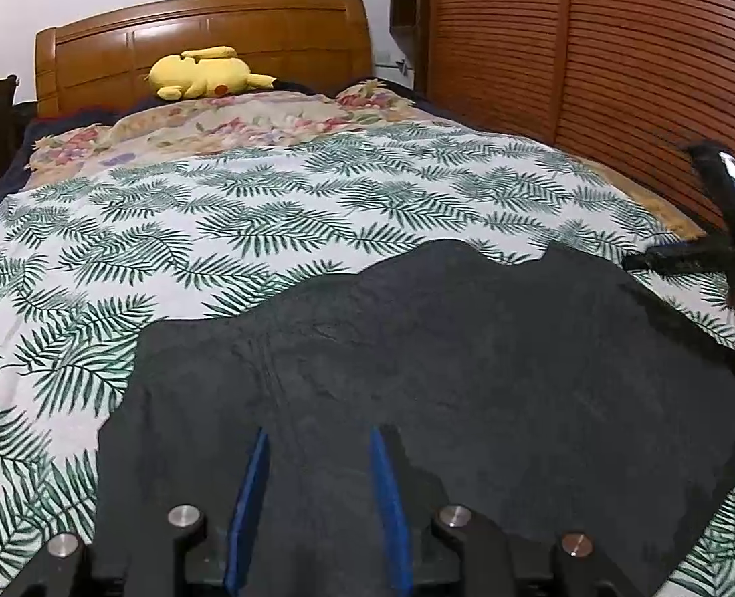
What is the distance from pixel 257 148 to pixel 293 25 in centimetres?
103.1

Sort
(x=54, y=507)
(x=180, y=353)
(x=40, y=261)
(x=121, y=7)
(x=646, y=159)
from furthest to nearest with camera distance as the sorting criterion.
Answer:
(x=121, y=7), (x=646, y=159), (x=40, y=261), (x=180, y=353), (x=54, y=507)

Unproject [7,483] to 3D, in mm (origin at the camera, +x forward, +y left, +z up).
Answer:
(180, 248, -124)

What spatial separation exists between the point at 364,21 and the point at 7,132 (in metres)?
1.555

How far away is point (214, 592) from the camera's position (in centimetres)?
5.5

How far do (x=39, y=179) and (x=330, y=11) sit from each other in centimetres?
141.1

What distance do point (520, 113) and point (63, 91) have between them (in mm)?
1680

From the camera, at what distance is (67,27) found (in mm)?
1059

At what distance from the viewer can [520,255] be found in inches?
19.64

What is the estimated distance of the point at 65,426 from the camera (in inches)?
9.03

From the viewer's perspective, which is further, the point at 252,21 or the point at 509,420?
the point at 252,21

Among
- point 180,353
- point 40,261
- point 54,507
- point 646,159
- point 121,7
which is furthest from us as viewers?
point 121,7

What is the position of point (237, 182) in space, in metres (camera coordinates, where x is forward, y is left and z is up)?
(0.674, 0.223, 0.208)

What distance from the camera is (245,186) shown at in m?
0.657

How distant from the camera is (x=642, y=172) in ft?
2.622

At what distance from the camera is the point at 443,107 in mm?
1468

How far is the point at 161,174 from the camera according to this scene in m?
0.710

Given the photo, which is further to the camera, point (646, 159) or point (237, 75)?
point (237, 75)

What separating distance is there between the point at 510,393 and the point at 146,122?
4.413 feet

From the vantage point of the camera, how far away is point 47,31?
3.347 ft

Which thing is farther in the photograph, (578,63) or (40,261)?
(578,63)

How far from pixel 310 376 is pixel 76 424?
0.594ft

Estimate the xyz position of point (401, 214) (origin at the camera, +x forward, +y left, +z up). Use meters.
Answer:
(0.565, -0.049, 0.117)
